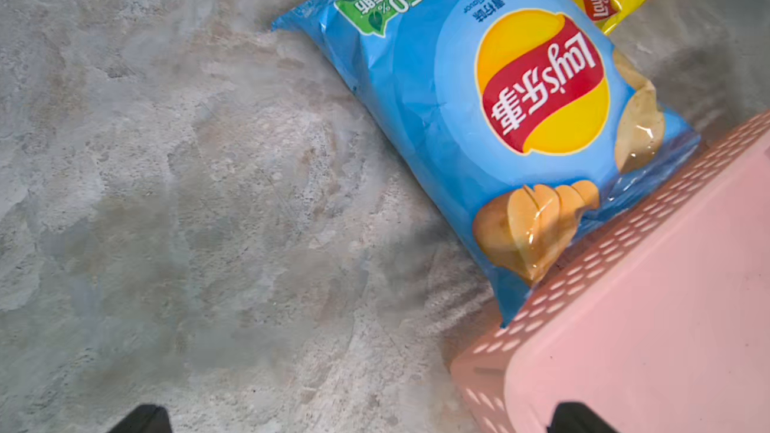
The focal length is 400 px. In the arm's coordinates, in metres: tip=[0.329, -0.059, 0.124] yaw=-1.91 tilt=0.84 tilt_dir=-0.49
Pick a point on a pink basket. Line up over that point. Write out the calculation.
Pink basket: pixel (734, 325)
Going straight down, the gripper lands at: (323, 388)
Error right in the image ≈ 0.269 m
Error up in the image ≈ 0.029 m
Image right, in the arm's axes = (cos(yaw), sin(yaw)) = (cos(-1.91), sin(-1.91)) = (-0.333, -0.943)
Image up, in the arm's axes = (-sin(yaw), cos(yaw)) = (0.943, -0.333)
Move = error right · image right + error up · image up = 0.269 · (-0.333, -0.943) + 0.029 · (0.943, -0.333) = (-0.062, -0.263) m
Goal = tip + move = (0.329, -0.059) + (-0.062, -0.263) = (0.267, -0.322) m
Distance to move = √((-0.062)² + (-0.263)²) = 0.270 m
Lined up before the move (within 0.02 m)? 0.270 ≥ 0.02, so no
